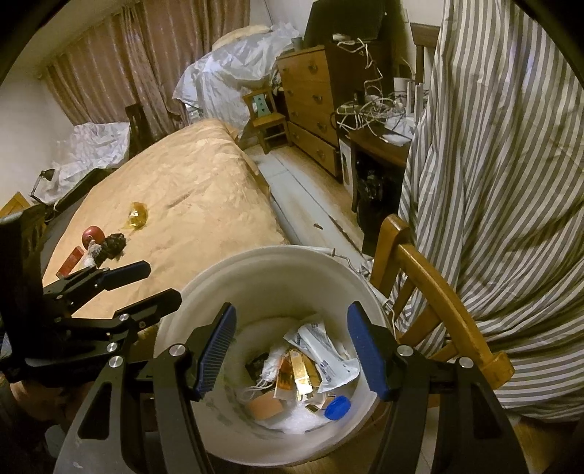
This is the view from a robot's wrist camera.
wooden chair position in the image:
<431, 284>
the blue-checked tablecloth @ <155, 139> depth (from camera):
not in view
